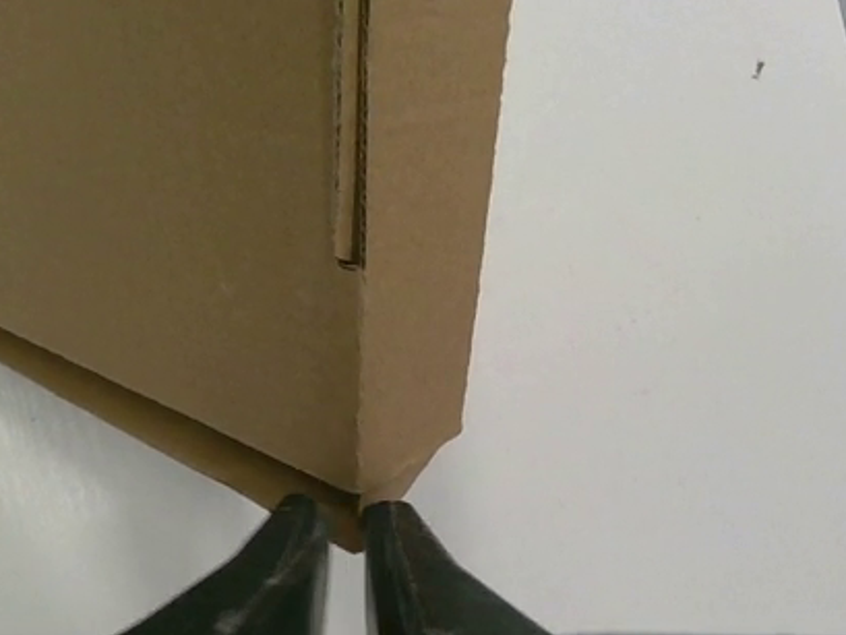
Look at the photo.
Query: please estimate depth for the box at x=116, y=172
(A) 21 inches
(B) 3 inches
(C) 6 inches
(D) 11 inches
Result: (C)
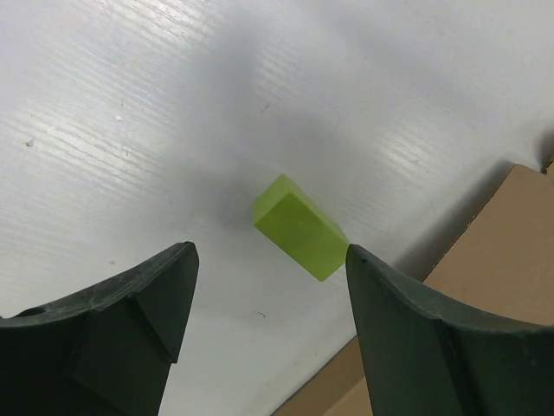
Query: please estimate depth for the small yellow-green block
(A) 9 inches
(B) 6 inches
Result: (B)
